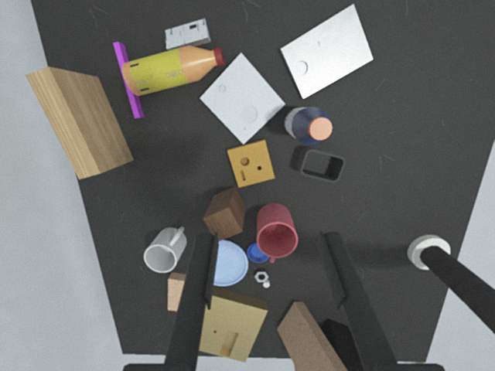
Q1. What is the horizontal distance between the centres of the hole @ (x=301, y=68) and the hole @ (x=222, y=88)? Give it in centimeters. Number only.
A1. 16

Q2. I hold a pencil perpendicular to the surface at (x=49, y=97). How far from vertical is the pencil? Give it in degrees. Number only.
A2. 0

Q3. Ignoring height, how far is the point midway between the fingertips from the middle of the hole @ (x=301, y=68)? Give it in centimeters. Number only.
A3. 17

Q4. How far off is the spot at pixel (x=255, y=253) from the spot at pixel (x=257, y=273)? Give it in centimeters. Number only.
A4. 5

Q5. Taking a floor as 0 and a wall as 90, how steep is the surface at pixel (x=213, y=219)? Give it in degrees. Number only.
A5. 1

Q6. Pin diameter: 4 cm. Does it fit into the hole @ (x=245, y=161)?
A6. no

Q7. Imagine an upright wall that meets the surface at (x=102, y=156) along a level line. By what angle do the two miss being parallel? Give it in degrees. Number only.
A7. 0

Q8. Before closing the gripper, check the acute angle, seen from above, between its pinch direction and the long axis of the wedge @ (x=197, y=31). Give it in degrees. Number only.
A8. 12

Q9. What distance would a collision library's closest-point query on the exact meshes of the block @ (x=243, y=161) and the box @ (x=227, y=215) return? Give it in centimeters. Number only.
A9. 1

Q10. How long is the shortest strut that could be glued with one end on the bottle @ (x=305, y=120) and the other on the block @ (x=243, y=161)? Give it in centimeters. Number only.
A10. 5

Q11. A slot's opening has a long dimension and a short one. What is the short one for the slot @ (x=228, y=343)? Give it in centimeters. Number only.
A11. 3

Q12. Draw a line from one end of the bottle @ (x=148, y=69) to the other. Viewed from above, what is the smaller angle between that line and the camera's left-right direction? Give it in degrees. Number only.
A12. 13

